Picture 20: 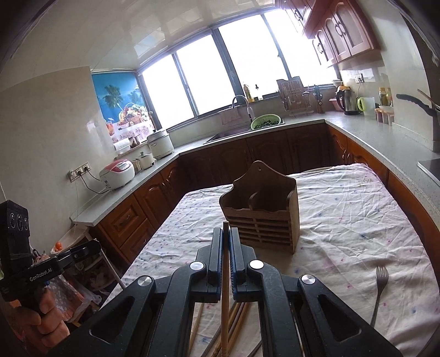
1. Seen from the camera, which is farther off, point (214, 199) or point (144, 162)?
Point (144, 162)
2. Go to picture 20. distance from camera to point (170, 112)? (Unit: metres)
Approx. 2.27 meters
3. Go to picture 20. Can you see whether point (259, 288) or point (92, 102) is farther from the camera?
Point (92, 102)
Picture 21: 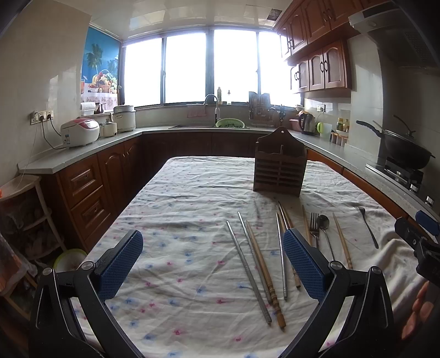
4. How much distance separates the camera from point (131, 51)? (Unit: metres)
Approx. 1.82 meters
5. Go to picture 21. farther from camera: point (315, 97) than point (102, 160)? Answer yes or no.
Yes
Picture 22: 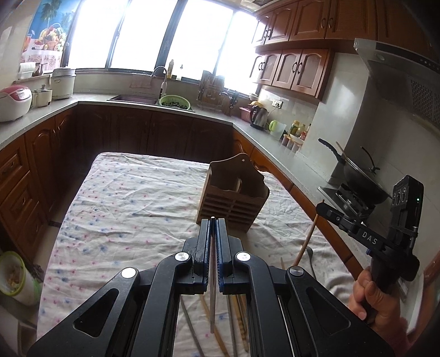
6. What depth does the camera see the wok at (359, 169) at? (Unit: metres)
Approx. 0.59 meters
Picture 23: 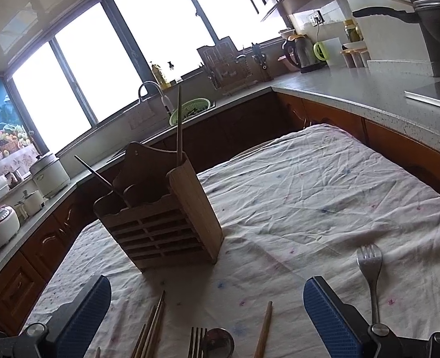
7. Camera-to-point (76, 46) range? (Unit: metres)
Approx. 1.87 meters
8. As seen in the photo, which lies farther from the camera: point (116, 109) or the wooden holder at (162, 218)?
Point (116, 109)
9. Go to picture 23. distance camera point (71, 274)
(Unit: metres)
Approx. 0.47 meters
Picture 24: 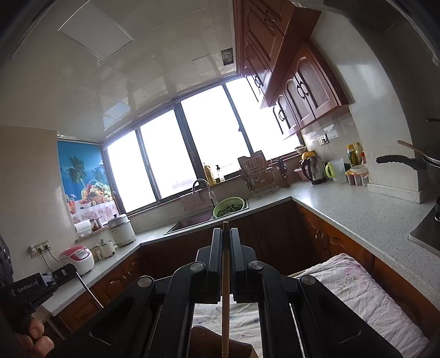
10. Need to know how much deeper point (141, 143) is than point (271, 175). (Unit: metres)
Approx. 0.49 meters
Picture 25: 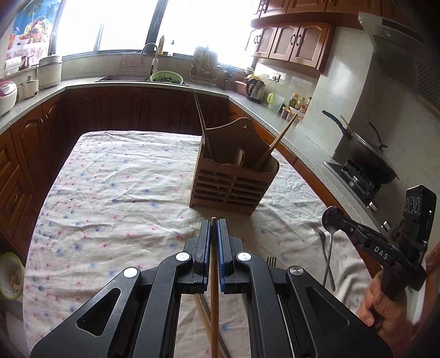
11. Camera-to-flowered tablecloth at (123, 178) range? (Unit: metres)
Approx. 0.35 meters
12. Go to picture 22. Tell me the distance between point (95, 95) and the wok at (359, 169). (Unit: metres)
Approx. 2.12 meters
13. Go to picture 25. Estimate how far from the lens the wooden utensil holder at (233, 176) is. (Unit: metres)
Approx. 0.30 meters
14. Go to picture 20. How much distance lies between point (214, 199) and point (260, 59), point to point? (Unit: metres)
Approx. 1.92 meters
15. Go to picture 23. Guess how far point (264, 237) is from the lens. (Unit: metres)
Approx. 0.33 meters
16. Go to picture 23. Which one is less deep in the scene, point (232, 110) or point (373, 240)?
Point (373, 240)
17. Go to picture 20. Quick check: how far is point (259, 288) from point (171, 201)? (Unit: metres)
Approx. 1.53 meters
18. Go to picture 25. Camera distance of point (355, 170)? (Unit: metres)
Approx. 0.59 meters
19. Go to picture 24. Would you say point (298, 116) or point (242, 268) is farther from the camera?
Point (298, 116)
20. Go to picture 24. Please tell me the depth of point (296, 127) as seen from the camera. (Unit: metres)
Approx. 1.26 meters
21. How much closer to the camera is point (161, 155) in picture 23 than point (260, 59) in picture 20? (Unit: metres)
1.24 meters
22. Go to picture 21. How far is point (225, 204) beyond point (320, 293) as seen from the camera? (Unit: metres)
Approx. 0.36 meters
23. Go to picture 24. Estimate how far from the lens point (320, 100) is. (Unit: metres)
Approx. 0.77 meters
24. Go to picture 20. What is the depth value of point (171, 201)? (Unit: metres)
Approx. 1.52 meters
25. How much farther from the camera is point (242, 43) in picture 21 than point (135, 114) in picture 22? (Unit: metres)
0.54 meters
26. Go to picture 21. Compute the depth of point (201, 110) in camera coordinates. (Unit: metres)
Approx. 1.98 meters
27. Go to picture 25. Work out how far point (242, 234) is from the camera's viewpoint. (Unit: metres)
Approx. 0.32 meters
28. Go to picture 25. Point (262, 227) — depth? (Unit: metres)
Approx. 0.35 meters
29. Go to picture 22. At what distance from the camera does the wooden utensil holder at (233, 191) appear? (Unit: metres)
Approx. 0.38 meters
